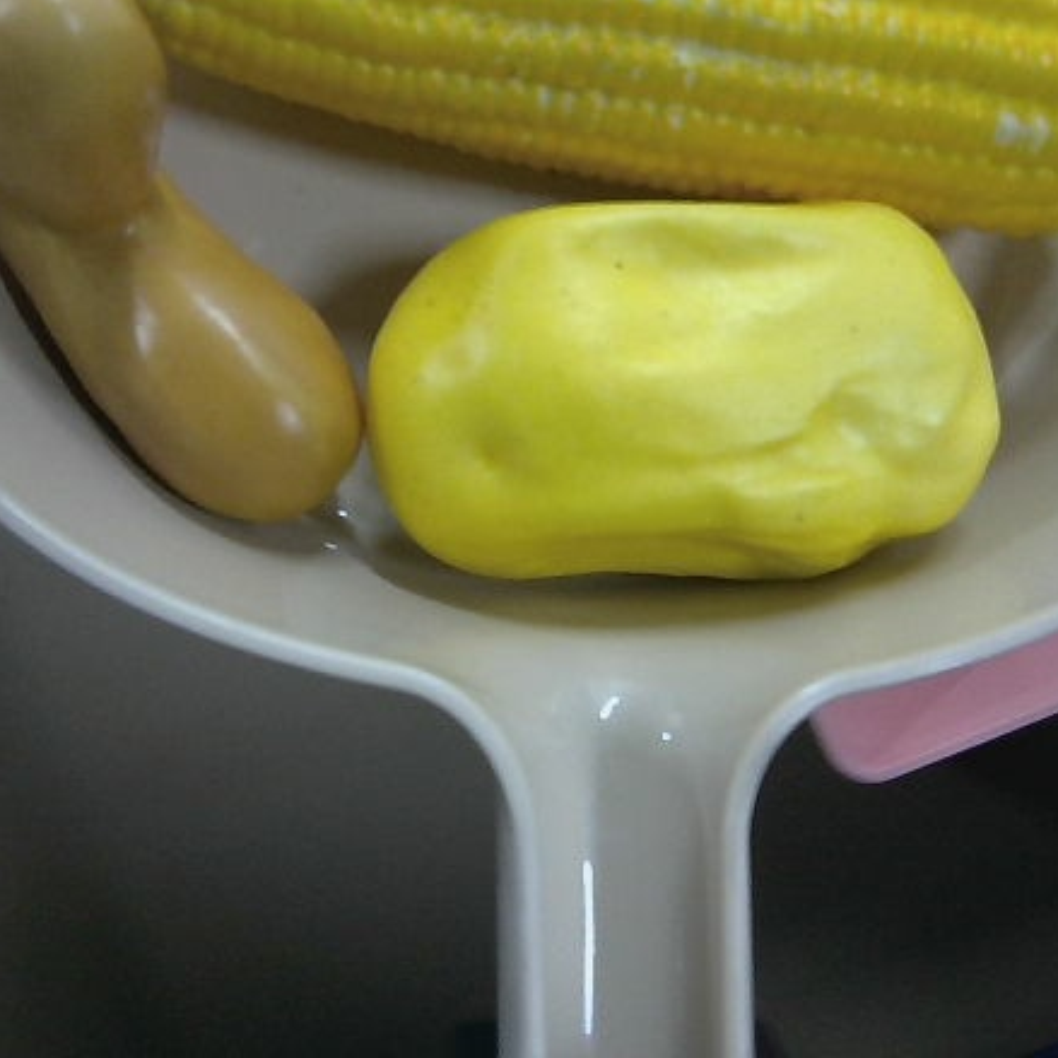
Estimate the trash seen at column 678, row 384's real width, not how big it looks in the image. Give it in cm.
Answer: Just about 5.3 cm.
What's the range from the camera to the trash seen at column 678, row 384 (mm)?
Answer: I'd estimate 152 mm.
